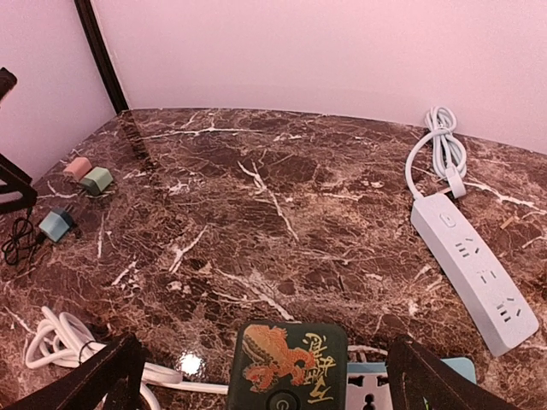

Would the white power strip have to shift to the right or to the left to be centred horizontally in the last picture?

Left

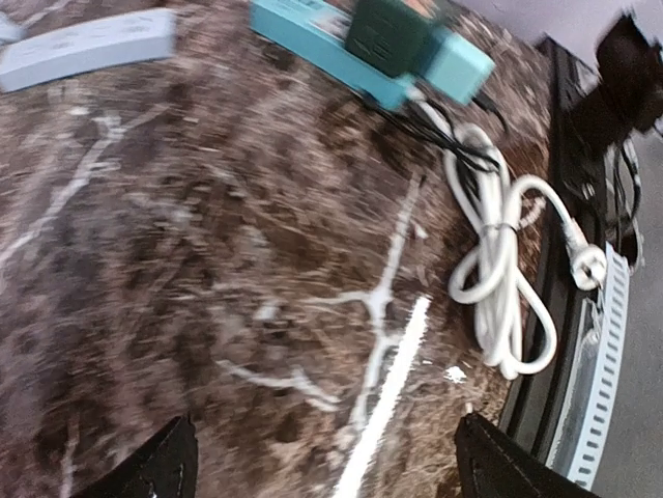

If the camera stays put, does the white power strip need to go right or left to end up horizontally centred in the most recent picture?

Right

